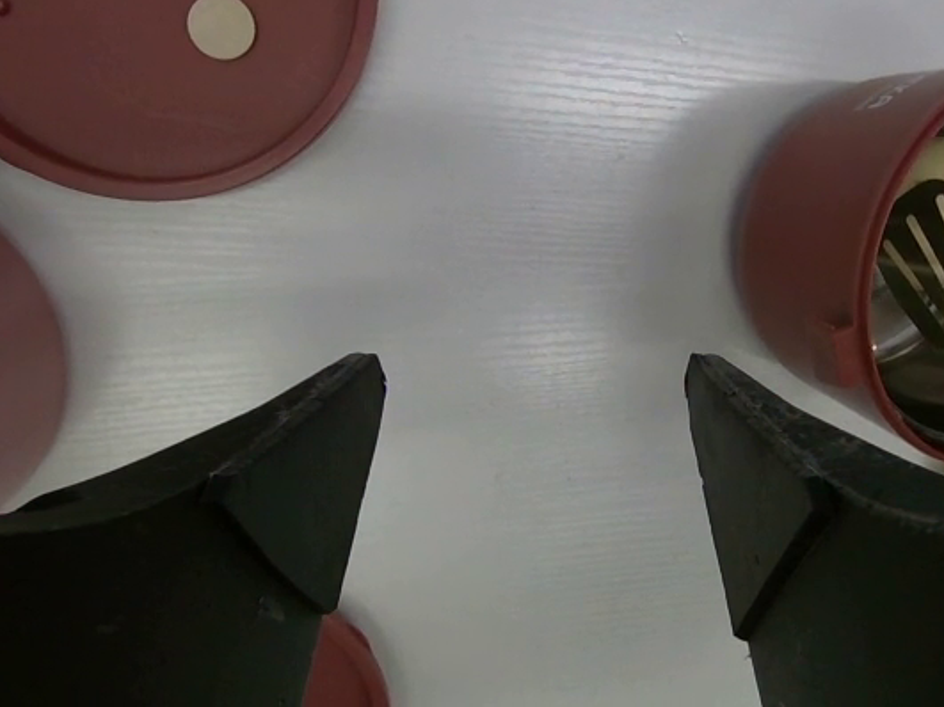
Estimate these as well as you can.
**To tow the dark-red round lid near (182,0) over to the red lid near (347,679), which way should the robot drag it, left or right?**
Right

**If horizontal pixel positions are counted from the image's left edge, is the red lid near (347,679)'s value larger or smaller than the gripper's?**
Smaller

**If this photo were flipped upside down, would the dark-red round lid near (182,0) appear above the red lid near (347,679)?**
No

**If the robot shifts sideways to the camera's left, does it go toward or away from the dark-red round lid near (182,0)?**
Toward

